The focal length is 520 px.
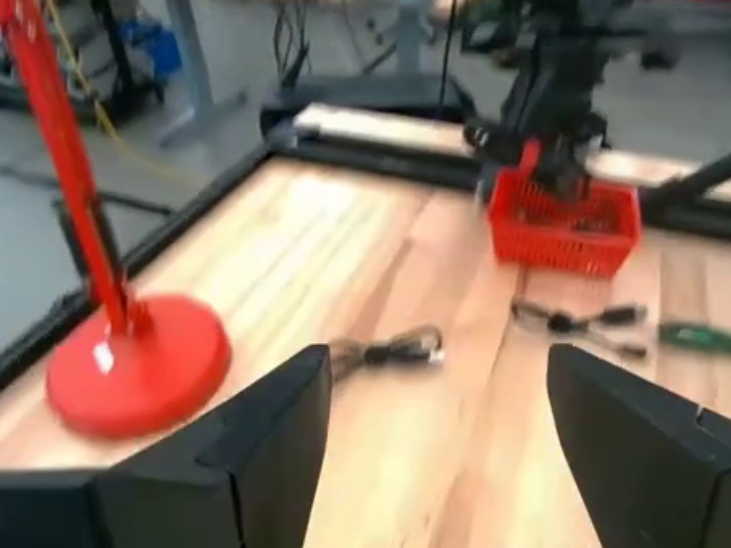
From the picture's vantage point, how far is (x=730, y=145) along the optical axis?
2461 mm

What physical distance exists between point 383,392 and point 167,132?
2.732 meters

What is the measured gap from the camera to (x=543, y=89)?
416 millimetres

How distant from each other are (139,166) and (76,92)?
0.569m

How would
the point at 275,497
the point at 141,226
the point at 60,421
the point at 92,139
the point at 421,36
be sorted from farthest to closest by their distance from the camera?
the point at 92,139, the point at 141,226, the point at 421,36, the point at 60,421, the point at 275,497

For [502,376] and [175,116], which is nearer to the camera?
[502,376]

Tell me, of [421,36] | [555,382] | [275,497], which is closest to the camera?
[275,497]

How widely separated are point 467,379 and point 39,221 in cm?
241.0

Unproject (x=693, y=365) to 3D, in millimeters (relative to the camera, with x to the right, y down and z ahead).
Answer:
(292, 81, 446)

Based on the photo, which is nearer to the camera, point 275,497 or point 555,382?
point 275,497

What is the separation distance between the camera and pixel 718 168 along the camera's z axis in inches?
20.91

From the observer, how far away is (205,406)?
1.458 feet

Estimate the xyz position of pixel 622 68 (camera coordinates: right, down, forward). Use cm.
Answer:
(167.4, -134.2, 331.2)

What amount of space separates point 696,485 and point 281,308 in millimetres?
488

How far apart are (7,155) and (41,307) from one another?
1.381 m

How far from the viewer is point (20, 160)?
276.1 centimetres

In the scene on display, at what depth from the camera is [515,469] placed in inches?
15.05

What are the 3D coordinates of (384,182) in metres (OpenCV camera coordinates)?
(0.027, -0.123, 0.712)

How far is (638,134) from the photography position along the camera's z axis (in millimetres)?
2596

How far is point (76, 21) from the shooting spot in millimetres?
2643

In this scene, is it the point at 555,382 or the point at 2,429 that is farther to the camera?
the point at 2,429

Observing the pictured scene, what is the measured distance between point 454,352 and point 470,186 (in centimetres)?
27.7

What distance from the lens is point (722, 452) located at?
6.0cm
